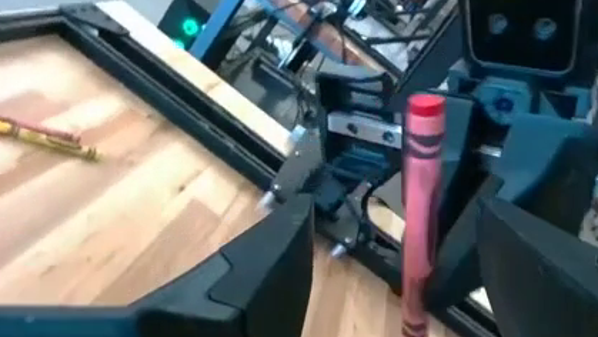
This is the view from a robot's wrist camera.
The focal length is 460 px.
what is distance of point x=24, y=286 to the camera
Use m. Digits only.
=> 0.333
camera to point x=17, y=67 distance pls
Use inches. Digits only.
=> 19.0
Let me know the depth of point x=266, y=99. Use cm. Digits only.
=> 263.8
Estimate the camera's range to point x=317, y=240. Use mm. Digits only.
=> 572
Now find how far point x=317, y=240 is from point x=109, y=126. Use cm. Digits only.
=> 26.4
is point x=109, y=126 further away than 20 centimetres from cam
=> yes
